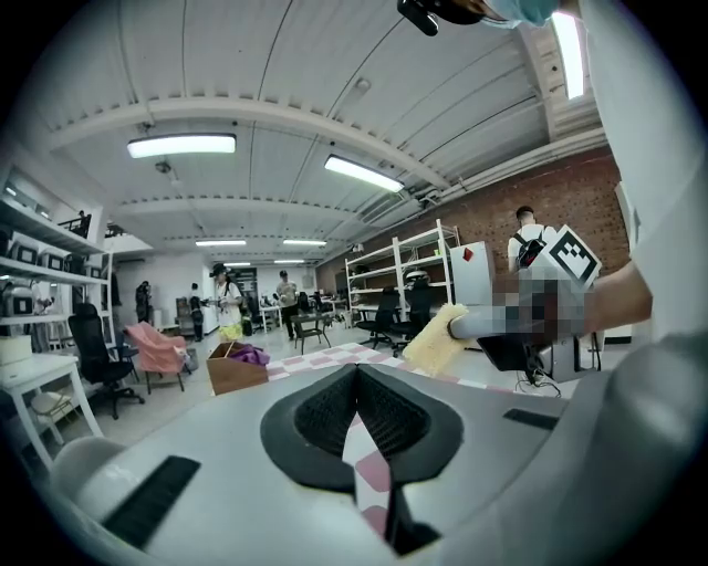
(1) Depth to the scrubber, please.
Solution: 0.18m
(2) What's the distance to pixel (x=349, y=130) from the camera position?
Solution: 1.50m
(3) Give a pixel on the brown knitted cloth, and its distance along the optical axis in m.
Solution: I don't see any brown knitted cloth in this image.
